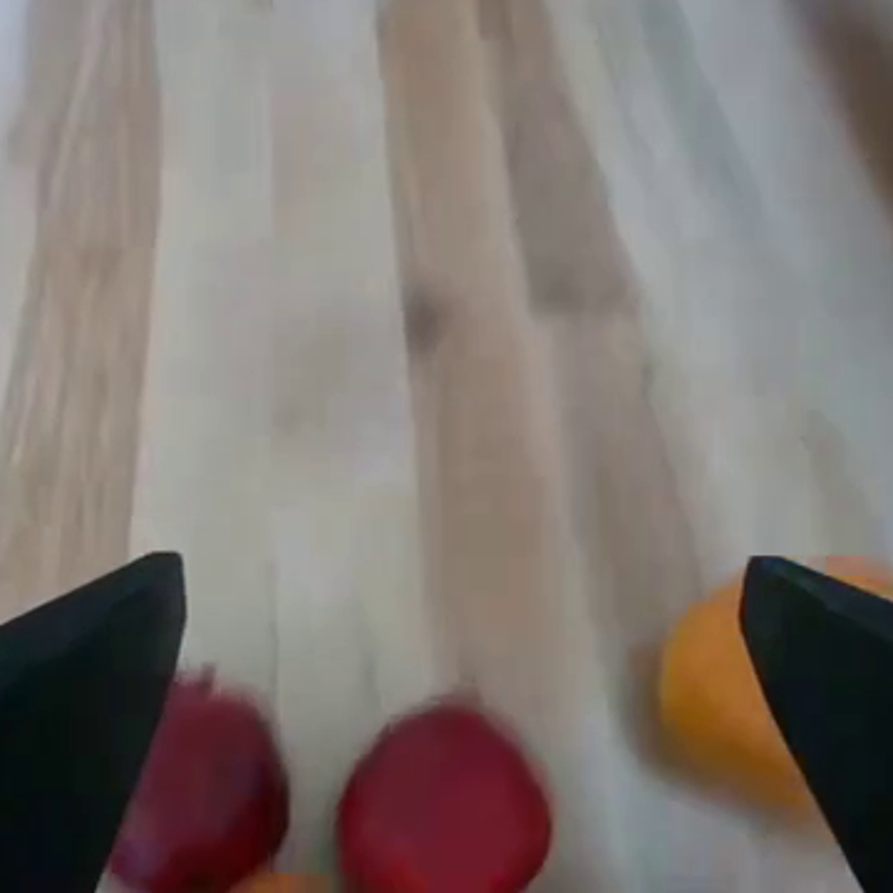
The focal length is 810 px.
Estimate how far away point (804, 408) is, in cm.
24.9
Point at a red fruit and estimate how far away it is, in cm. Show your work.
Position in the image: (442, 822)
Edges: (343, 797), (544, 797)
Size in pixels = 544 - 343 = 201 px
True size: about 4.3 cm
Depth = focal length * true size / size in pixels = 810 * 4.3 / 201 = 17.3 cm
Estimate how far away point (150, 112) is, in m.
0.33
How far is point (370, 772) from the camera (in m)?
0.17
